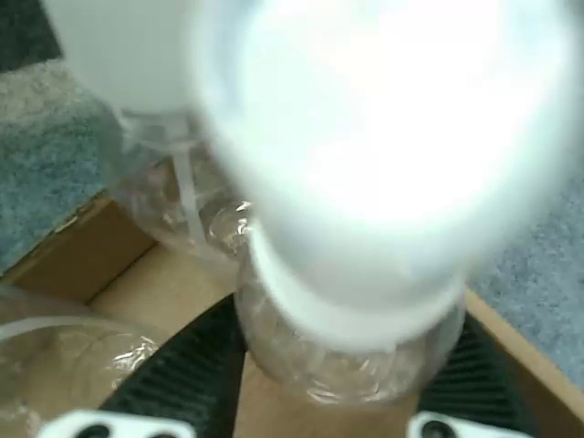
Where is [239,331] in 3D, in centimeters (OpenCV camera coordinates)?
(-1.6, 2.8, 10.4)

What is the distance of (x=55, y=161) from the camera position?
18.0cm

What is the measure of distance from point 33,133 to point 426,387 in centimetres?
19.1

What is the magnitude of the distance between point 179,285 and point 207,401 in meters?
0.080

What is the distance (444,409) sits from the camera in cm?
8.2

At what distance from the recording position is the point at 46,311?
14.5 centimetres

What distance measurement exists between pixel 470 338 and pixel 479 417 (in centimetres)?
2.3

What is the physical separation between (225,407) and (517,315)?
0.377 ft

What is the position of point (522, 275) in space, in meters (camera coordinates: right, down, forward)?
(0.084, 0.021, 0.157)

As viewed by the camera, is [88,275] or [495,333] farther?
[88,275]

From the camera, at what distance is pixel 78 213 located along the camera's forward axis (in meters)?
0.129

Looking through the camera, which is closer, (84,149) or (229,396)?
(229,396)

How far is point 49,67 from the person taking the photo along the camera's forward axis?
196mm

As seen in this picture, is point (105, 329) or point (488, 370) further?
point (105, 329)

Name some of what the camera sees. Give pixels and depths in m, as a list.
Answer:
- box floor [160, 288]: 0.158 m

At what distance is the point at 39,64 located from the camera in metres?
0.197

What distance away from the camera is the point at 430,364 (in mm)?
95

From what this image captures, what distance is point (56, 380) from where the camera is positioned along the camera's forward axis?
0.148 m
